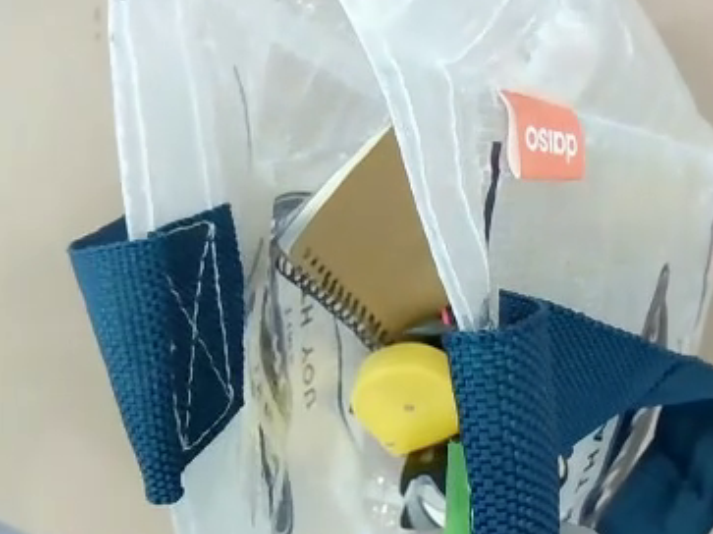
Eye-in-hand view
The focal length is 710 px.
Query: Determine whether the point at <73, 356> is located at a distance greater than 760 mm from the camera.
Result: no
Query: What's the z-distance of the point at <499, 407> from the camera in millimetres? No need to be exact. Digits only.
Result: 88
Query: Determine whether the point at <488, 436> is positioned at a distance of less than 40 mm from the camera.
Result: no
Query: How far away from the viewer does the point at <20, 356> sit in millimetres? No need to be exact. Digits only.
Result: 495
